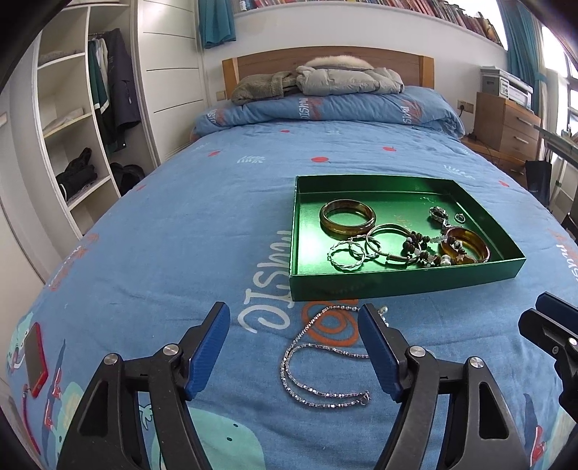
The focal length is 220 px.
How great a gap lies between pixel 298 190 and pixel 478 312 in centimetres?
30.7

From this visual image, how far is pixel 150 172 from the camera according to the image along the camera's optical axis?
1.176 metres

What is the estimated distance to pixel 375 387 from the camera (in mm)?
136

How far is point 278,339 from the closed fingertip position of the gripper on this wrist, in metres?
0.065

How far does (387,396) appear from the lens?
12.9 centimetres

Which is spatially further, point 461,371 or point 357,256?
point 357,256

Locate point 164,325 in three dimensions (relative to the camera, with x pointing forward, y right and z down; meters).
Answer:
(0.192, -0.134, 0.082)

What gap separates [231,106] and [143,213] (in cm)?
95.7

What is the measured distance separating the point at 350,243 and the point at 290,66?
62.66 inches

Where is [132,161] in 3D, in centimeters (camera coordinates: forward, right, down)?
(111.2, -106.9, -56.3)

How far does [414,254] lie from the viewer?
22.9 centimetres

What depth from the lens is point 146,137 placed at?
1.008 meters

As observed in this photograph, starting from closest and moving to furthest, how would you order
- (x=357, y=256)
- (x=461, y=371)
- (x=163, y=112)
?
(x=461, y=371), (x=357, y=256), (x=163, y=112)

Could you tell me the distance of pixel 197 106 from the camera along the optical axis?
1381 mm

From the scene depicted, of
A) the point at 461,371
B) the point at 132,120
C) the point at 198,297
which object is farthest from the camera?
the point at 132,120

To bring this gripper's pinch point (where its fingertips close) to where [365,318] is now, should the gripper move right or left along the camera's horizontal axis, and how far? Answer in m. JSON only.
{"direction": "right", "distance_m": 0.036}

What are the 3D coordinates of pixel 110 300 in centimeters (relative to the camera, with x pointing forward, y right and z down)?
(22.0, -25.0, 7.4)

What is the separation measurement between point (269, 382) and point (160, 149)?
4.695 ft

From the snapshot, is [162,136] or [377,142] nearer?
[377,142]

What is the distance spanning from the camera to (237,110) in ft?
3.387

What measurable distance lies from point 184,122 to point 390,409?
68.78 inches

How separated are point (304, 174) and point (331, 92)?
830mm

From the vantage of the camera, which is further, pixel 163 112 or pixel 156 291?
pixel 163 112

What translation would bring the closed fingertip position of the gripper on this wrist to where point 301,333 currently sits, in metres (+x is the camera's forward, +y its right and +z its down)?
(0.047, 0.006, 0.038)

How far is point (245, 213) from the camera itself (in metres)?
0.340

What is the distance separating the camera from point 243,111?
1034mm

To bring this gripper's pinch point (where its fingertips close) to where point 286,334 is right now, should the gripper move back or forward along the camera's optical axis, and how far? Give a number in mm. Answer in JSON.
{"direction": "forward", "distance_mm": 49}
